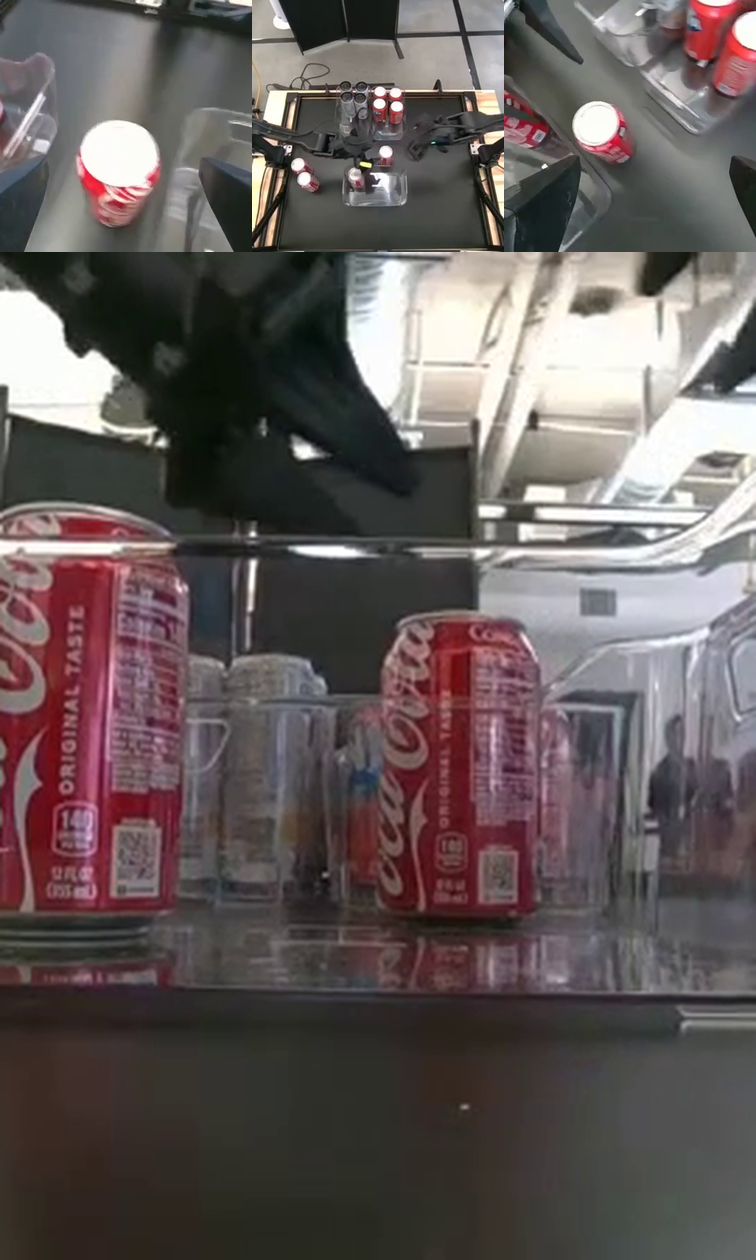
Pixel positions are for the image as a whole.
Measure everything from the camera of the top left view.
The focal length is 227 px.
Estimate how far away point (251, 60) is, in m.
0.412
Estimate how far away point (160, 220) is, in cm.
25.9
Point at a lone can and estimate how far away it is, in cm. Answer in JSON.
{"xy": [119, 171], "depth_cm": 16.2}
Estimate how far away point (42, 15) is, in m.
0.486
